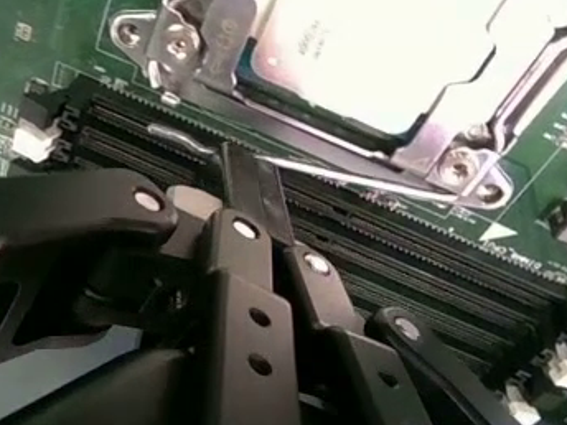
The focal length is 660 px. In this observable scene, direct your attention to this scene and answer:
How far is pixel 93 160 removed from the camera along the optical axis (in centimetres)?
16.8

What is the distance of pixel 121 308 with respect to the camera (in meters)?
0.112

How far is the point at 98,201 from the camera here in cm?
10.5

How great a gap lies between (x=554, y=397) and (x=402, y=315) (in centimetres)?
7.2

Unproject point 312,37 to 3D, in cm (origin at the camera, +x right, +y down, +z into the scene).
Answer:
(0.6, -3.7, 14.0)

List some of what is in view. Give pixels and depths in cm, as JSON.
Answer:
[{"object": "cpu", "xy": [391, 0], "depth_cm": 13.4}]

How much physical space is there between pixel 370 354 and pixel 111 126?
92 millimetres

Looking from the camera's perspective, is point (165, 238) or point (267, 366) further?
point (165, 238)

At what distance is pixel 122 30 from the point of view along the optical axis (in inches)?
5.99

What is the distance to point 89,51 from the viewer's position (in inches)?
6.16

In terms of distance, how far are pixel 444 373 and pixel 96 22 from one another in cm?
10.8

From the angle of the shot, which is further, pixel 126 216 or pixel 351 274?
pixel 351 274

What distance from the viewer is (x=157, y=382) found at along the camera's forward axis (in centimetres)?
8.2

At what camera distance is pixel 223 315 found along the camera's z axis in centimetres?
9.1

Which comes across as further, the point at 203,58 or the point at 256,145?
the point at 256,145

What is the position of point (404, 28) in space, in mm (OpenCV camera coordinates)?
(24, -37, 137)

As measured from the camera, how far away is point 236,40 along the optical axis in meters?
0.143
